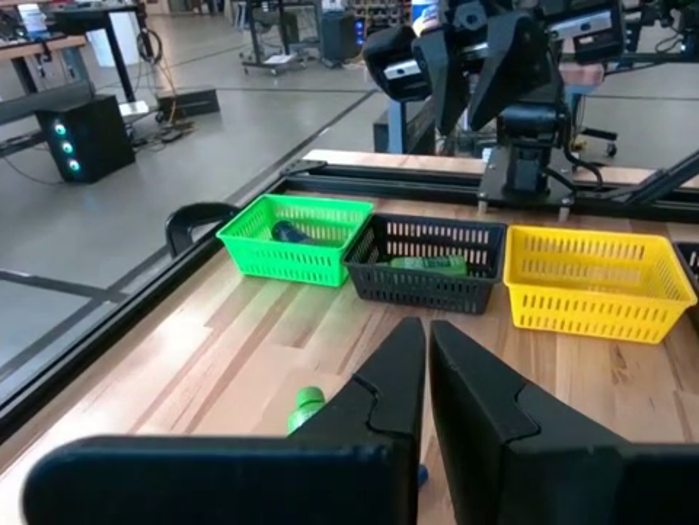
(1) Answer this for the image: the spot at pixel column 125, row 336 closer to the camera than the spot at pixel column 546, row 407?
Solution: no
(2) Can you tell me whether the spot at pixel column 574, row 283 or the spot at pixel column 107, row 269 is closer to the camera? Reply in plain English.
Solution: The spot at pixel column 574, row 283 is closer to the camera.
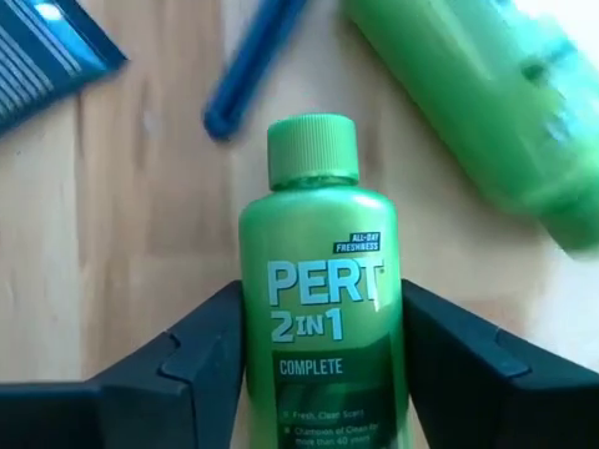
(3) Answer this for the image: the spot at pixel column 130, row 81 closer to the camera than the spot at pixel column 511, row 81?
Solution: no
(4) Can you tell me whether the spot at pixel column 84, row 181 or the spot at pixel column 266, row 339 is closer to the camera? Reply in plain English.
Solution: The spot at pixel column 266, row 339 is closer to the camera.
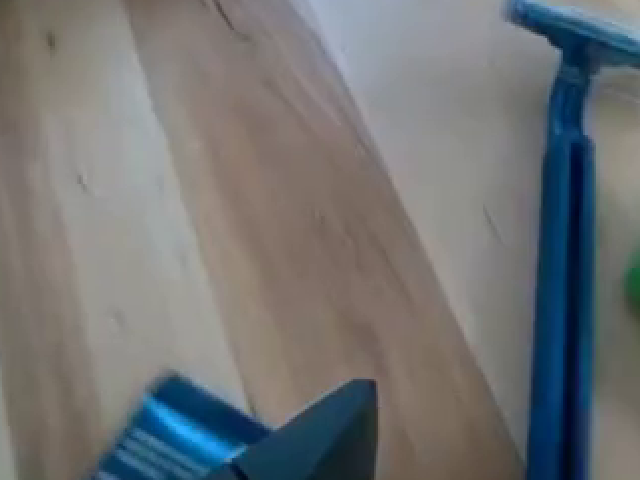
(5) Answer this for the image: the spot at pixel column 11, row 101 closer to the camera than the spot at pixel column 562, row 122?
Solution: no
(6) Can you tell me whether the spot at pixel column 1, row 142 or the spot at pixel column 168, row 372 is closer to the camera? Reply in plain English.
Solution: The spot at pixel column 168, row 372 is closer to the camera.
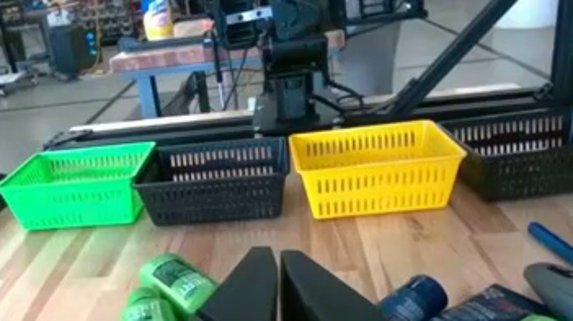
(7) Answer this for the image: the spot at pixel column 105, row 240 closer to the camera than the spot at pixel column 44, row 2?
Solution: yes
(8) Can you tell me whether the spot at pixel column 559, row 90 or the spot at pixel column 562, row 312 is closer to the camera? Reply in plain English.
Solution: The spot at pixel column 562, row 312 is closer to the camera.
